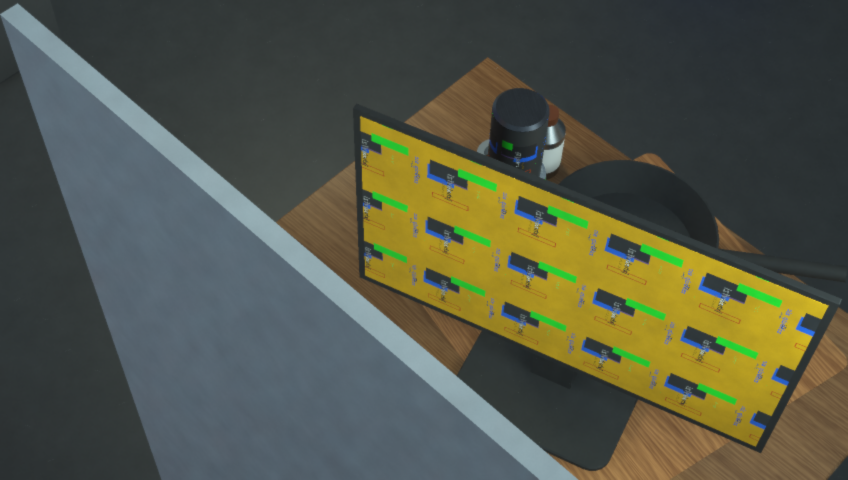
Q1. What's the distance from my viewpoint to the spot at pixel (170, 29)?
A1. 2.87 m

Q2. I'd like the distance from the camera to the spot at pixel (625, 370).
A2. 1.55 m

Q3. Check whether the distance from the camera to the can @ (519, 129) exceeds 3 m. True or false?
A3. false

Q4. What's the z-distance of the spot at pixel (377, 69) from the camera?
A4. 2.81 m

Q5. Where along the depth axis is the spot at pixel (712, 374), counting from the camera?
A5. 1.47 m

